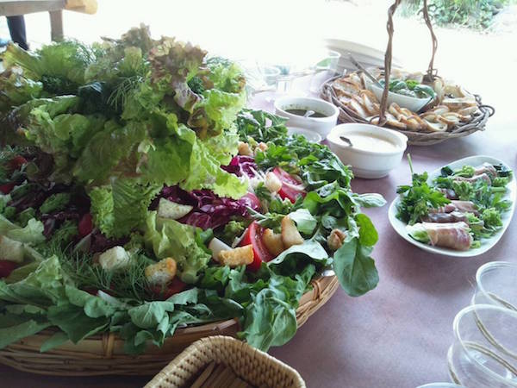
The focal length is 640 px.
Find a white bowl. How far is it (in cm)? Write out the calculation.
Pixel: (370, 156)
Opposite edges: (327, 140), (401, 157)
Size in the image = sqrt((401 - 327)^2 + (157 - 140)^2) = 76 px
Actual size ≈ 14.6 cm
Distance = focal length * actual size / size in the image = 640 * 14.6 / 76 = 122.9 cm
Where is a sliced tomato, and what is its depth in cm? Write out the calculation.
Pixel: (256, 245)
Opposite edges: (252, 222), (259, 267)
Size in the image = sqrt((259 - 252)^2 + (267 - 222)^2) = 46 px
Actual size ≈ 6.3 cm
Distance = focal length * actual size / size in the image = 640 * 6.3 / 46 = 87.7 cm
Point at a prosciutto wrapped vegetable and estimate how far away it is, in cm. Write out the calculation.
Pixel: (443, 234)
Opposite edges: (407, 228), (472, 239)
Size in the image = sqrt((472 - 407)^2 + (239 - 228)^2) = 66 px
Actual size ≈ 10.4 cm
Distance = focal length * actual size / size in the image = 640 * 10.4 / 66 = 100.8 cm
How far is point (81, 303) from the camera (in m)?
0.76
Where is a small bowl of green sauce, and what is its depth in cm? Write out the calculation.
Pixel: (308, 114)
Opposite edges: (275, 104), (337, 121)
Size in the image = sqrt((337 - 275)^2 + (121 - 104)^2) = 64 px
Actual size ≈ 13.5 cm
Distance = focal length * actual size / size in the image = 640 * 13.5 / 64 = 135.0 cm
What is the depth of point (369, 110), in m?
1.52
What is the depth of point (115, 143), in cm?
81.0
